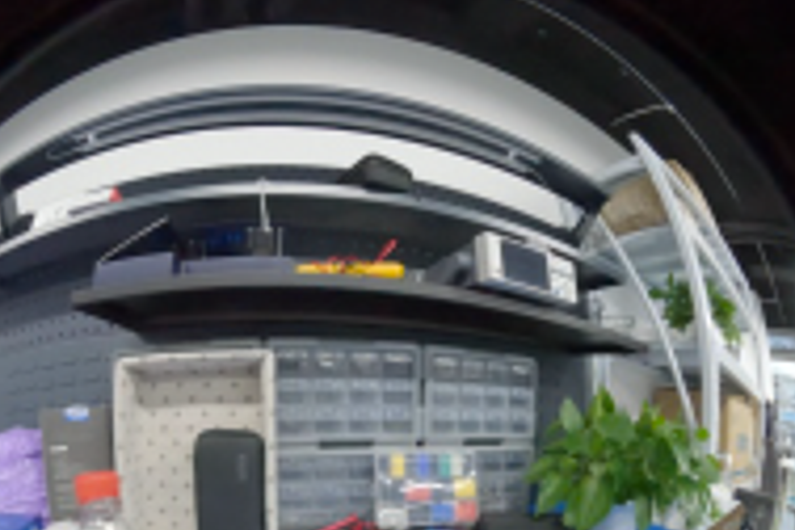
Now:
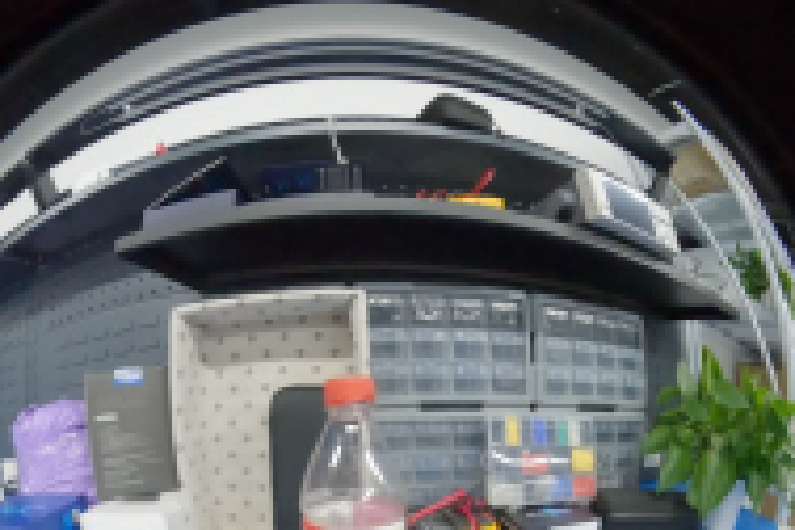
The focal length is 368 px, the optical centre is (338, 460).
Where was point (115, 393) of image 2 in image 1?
[67, 427]
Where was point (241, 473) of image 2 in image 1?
[170, 499]
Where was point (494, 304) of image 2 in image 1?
[387, 357]
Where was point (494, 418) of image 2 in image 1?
[381, 454]
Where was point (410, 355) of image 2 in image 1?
[312, 401]
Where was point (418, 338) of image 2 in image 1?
[319, 387]
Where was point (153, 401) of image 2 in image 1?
[98, 436]
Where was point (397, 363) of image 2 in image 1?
[300, 409]
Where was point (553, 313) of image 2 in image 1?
[443, 362]
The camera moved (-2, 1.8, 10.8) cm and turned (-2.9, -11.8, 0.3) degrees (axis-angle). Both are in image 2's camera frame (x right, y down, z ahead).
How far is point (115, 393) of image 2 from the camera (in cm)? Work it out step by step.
In image 1: (67, 427)
Lens distortion: too large to triangulate
Estimated depth ≈ 45.8 cm
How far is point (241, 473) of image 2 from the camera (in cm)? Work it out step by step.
In image 1: (170, 499)
Lens distortion: too large to triangulate
Estimated depth ≈ 52.4 cm
